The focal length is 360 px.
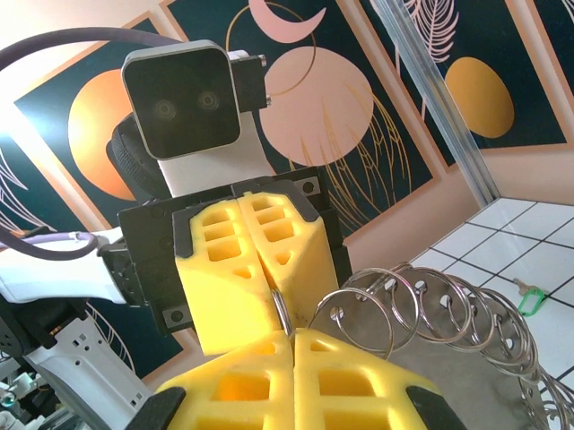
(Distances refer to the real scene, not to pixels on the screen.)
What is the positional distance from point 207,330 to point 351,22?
0.806 metres

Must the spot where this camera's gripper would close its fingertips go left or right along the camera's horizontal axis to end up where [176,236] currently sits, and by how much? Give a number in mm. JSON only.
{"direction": "left", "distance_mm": 41}

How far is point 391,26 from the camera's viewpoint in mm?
757

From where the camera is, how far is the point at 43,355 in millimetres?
397

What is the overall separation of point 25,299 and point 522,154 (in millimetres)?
838

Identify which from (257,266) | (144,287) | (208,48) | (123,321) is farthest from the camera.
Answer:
(123,321)

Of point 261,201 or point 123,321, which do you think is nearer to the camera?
point 261,201

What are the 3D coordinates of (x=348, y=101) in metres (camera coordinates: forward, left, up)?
(0.780, -0.136, 0.258)

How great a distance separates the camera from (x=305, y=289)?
0.102m

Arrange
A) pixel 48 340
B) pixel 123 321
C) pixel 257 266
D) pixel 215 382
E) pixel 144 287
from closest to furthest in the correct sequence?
pixel 215 382 < pixel 257 266 < pixel 144 287 < pixel 48 340 < pixel 123 321

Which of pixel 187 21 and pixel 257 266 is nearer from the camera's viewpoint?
pixel 257 266

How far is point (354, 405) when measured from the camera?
58 millimetres

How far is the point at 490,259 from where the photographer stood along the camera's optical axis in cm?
63.3

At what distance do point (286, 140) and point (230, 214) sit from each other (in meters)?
0.658

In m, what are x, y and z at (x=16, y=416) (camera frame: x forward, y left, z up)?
(1.166, 0.895, -0.654)

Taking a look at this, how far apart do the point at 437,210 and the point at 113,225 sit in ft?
2.395

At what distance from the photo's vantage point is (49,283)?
0.336 meters

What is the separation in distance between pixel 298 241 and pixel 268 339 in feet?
0.118

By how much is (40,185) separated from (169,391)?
797 millimetres

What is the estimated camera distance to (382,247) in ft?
2.753

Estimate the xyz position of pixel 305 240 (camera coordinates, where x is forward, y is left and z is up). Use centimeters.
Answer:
(11.0, -0.6, -0.7)

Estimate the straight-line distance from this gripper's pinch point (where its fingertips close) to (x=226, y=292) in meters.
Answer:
0.025

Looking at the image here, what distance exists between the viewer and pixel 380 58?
0.776 meters

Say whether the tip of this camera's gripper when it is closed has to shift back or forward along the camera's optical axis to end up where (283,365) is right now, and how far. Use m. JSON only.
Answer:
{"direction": "back", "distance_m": 0.022}

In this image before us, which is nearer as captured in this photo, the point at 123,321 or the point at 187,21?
the point at 187,21

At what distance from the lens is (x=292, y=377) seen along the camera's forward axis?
0.066m

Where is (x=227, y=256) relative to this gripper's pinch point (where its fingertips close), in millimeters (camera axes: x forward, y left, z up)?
(23, 22, 22)
